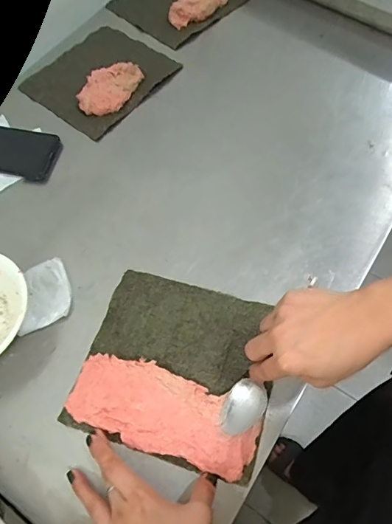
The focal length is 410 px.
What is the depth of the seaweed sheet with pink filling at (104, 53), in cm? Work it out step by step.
Edge pixels: (18, 87), (182, 66)
Physical span ≈ 25.7 cm
Span in the image = √((182 - 18)² + (87 - 66)²) = 165 px
Distance from the camera = focal length × physical span / span in the image = 410 × 25.7 / 165 = 63.9 cm
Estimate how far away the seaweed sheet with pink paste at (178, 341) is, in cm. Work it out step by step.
Edge pixels: (102, 322), (248, 363)
Physical span ≈ 15.9 cm
Span in the image = √((248 - 102)² + (363 - 322)²) = 152 px
Distance from the camera = focal length × physical span / span in the image = 410 × 15.9 / 152 = 42.9 cm
